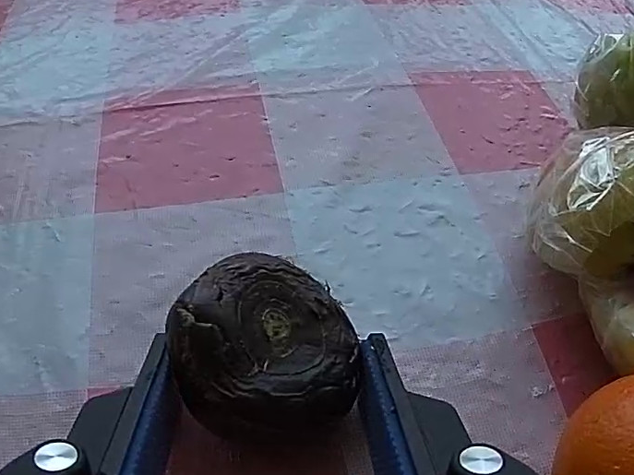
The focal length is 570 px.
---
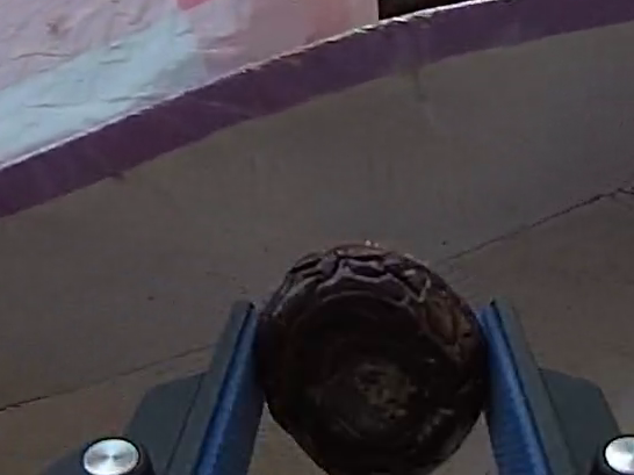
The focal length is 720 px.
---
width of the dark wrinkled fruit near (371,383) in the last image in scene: 4 cm
